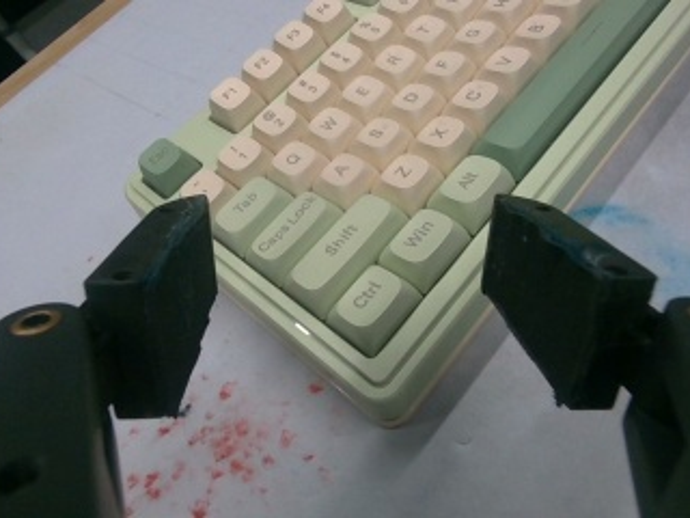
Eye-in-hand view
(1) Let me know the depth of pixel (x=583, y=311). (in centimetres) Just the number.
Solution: 8.8
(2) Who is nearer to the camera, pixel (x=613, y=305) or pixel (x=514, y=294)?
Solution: pixel (x=613, y=305)
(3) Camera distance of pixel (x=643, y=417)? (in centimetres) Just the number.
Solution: 7.8
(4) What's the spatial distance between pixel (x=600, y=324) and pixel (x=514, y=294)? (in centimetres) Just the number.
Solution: 3.2
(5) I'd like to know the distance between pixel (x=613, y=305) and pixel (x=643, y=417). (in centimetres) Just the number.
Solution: 1.9
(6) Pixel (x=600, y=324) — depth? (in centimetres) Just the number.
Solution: 8.5
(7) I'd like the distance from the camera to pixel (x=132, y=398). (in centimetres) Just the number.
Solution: 8.0
